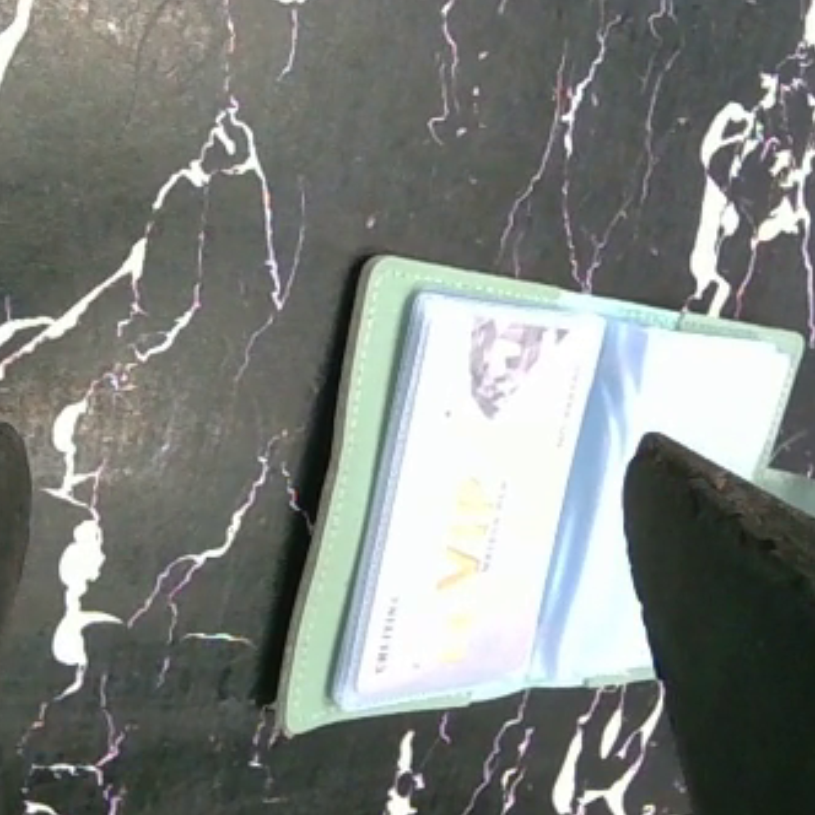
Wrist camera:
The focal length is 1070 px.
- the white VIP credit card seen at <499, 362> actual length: 4 inches
